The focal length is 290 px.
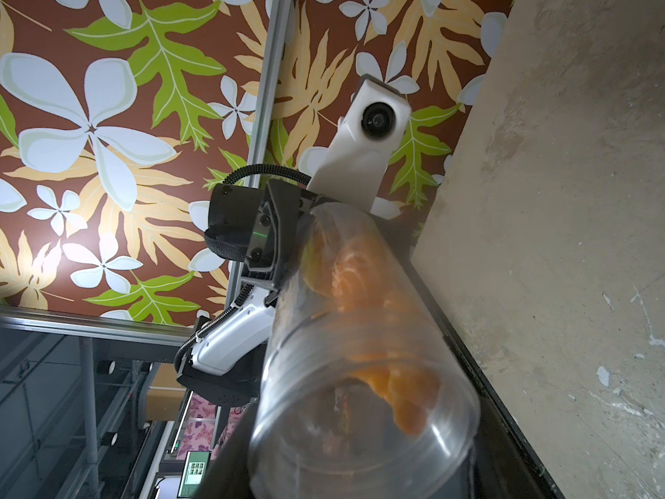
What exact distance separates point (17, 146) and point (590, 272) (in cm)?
92.0

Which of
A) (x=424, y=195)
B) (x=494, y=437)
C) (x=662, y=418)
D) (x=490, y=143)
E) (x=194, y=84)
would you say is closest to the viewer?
(x=494, y=437)

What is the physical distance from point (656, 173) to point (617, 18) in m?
0.203

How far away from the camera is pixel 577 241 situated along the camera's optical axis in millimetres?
332

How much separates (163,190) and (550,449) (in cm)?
75.4

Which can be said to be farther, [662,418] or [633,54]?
[633,54]

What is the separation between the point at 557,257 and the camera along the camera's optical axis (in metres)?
0.353

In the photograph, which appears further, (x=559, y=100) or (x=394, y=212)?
(x=394, y=212)

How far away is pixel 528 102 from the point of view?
0.445 metres

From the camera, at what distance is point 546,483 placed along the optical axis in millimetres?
321

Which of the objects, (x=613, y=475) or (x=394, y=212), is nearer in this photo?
(x=613, y=475)

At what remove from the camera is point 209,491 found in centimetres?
6.7

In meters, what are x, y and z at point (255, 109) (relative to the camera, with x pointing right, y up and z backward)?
(-0.143, 0.245, -0.567)

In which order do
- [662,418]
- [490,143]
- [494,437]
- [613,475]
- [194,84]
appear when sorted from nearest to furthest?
[494,437] < [662,418] < [613,475] < [490,143] < [194,84]

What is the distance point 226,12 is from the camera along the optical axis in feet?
1.725

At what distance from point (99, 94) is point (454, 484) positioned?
74.8 centimetres

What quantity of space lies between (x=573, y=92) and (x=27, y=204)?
953mm

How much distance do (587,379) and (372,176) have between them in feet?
1.046

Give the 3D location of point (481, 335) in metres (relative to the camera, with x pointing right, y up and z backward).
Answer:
(0.242, -0.130, -0.457)

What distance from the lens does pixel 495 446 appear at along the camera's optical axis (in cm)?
7.1

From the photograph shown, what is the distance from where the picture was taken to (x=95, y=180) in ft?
2.003

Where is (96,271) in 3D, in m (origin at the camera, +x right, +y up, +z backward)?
(-0.519, -0.046, -0.687)

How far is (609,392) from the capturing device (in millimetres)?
275
